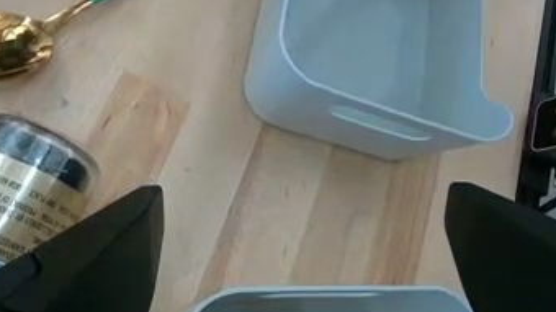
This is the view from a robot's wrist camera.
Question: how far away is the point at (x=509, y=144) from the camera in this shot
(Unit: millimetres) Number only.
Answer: 384

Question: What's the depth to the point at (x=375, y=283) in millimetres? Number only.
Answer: 322

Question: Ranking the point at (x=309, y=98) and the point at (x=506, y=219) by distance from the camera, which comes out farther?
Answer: point at (x=309, y=98)

